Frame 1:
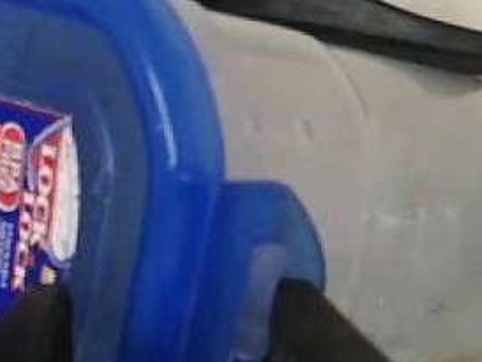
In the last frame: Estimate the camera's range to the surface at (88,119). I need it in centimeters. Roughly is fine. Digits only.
11
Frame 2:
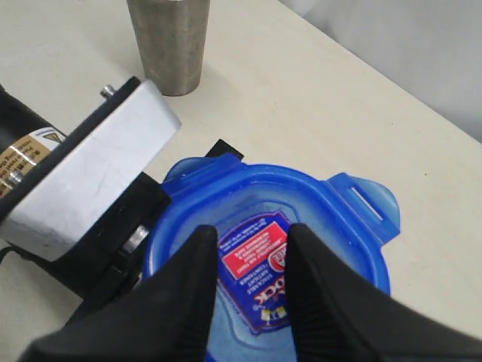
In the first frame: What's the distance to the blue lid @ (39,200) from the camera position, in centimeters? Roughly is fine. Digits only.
12
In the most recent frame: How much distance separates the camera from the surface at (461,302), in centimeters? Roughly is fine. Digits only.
32
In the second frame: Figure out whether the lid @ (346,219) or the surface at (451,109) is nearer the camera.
lid @ (346,219)
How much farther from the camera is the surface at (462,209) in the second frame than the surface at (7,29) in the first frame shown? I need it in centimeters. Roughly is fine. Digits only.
25
